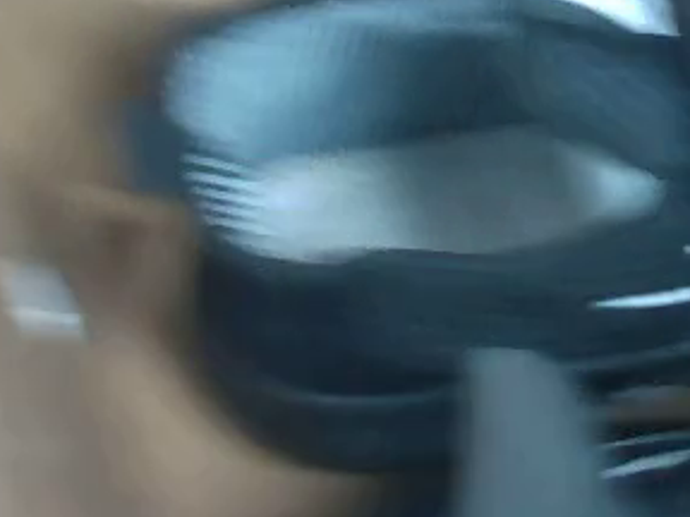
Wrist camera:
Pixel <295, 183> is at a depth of 14.2 inches.
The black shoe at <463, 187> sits 13.9 inches from the camera.
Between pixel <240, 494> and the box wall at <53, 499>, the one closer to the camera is the box wall at <53, 499>.
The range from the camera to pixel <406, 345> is 12.3 inches.
